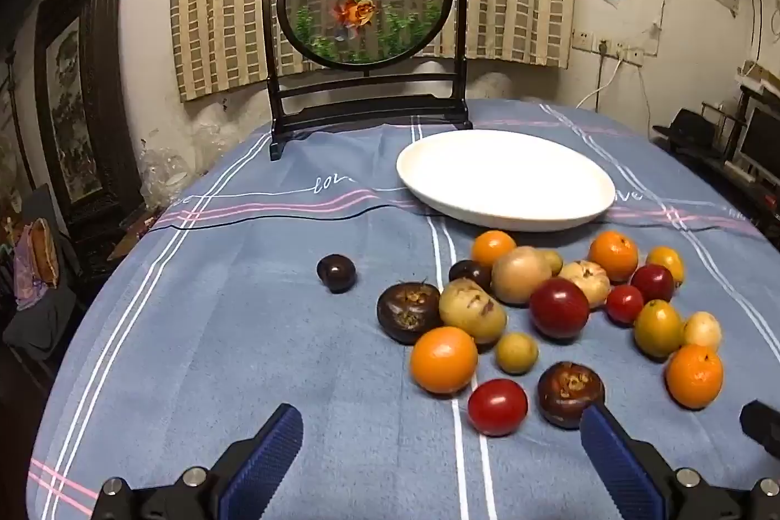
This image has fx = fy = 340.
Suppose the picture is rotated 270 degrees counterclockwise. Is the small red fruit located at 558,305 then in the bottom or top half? bottom
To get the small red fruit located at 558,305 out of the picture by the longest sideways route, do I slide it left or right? left
